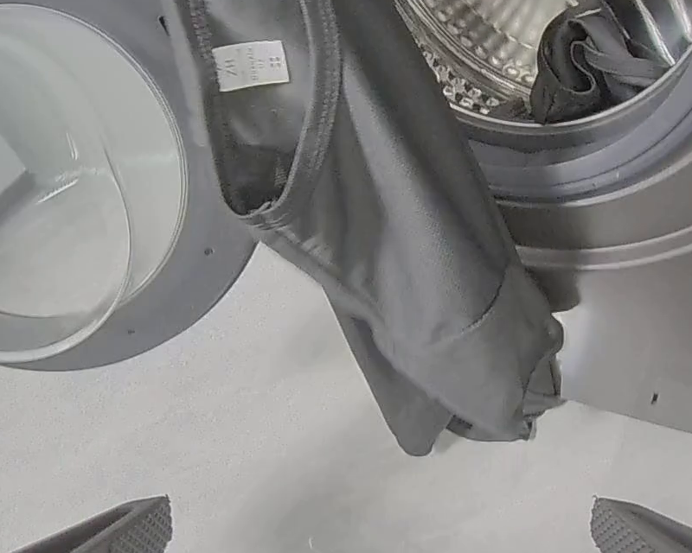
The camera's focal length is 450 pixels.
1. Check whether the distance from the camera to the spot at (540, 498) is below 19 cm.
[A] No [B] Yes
[A]
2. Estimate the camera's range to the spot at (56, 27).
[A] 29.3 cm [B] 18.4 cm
[A]
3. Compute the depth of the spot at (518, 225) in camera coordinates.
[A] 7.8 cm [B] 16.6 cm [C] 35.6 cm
[C]
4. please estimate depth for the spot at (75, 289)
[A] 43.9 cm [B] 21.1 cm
[A]
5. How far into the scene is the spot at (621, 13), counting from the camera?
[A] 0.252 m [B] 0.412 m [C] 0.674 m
[B]
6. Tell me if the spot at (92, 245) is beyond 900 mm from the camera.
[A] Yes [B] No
[B]
